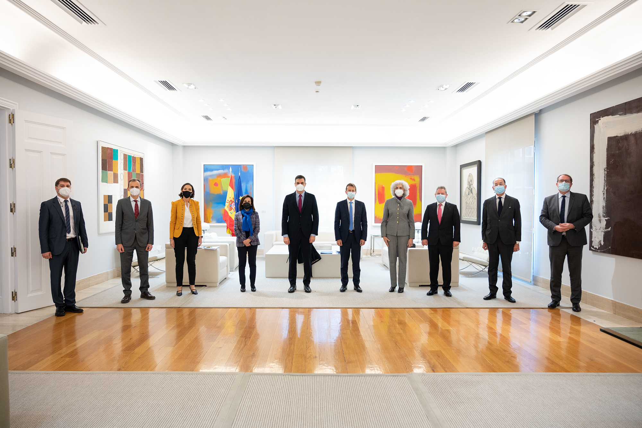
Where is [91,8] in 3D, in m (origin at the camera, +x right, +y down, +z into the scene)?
(-2.53, -2.26, 3.76)

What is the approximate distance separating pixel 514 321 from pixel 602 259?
173 centimetres

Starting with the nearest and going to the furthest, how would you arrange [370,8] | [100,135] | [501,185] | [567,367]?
[567,367] → [370,8] → [501,185] → [100,135]

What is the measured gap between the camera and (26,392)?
2.47m

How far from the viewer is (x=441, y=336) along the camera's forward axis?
11.8 feet

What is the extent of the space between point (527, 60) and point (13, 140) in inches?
282

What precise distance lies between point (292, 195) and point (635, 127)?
450 cm

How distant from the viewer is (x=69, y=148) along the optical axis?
4973 millimetres

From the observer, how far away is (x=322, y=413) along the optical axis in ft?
7.30

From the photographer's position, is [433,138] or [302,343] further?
[433,138]

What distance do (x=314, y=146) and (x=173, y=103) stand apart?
386cm

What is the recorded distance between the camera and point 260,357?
306cm

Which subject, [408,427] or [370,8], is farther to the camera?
[370,8]

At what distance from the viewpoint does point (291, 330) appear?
12.3 ft

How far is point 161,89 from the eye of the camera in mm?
6422

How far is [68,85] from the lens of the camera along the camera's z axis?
16.2 ft

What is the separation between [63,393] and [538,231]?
6.70 meters

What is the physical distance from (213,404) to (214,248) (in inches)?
147

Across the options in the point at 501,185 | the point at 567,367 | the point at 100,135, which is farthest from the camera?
the point at 100,135

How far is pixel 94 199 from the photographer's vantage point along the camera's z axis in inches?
238

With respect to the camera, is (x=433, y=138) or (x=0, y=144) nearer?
(x=0, y=144)

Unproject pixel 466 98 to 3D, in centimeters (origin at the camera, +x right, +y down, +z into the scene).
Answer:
(300, -237, 700)

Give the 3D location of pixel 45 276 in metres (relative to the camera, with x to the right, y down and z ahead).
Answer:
(-3.76, 0.85, 4.64)
